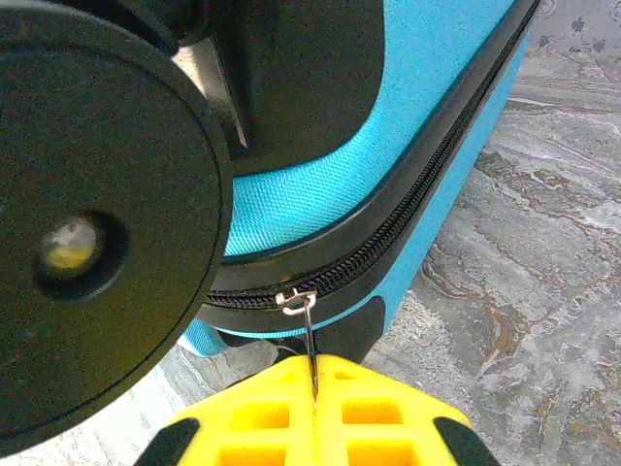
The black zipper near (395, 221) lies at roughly 11.3 centimetres from the camera.
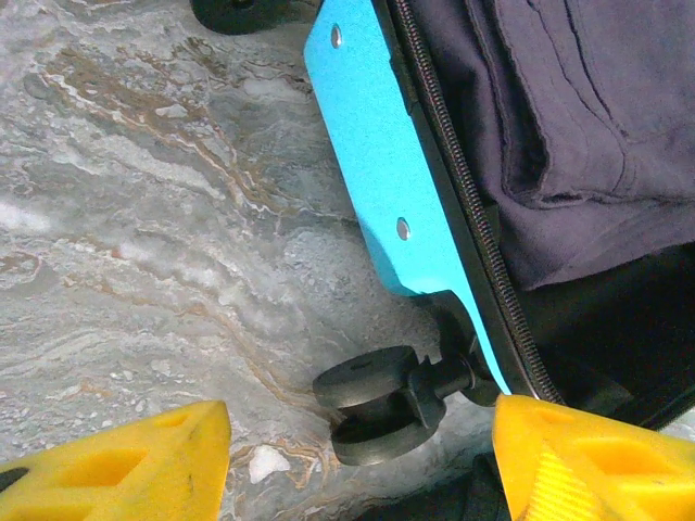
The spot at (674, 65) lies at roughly 26.7 centimetres from the camera.
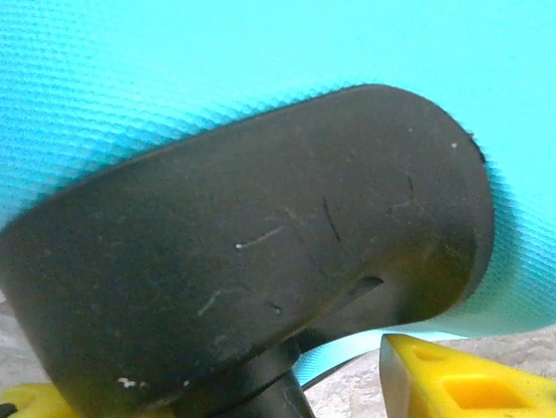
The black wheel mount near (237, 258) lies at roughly 5.4 centimetres from the camera.
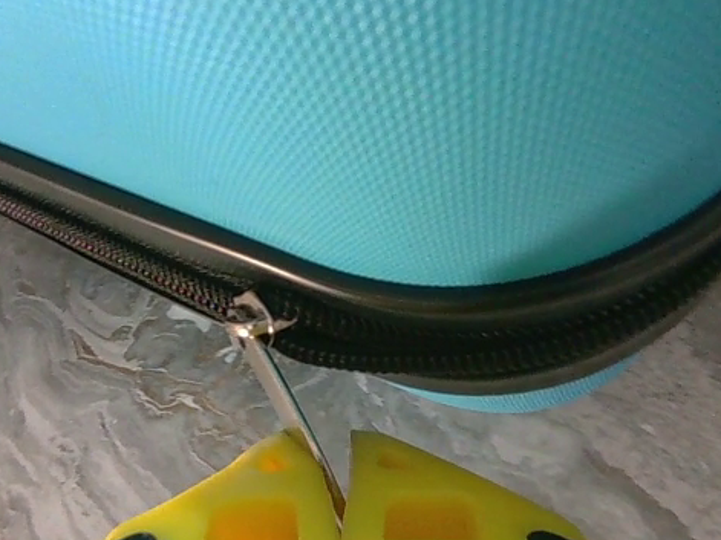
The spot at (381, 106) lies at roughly 5.9 centimetres from the camera.
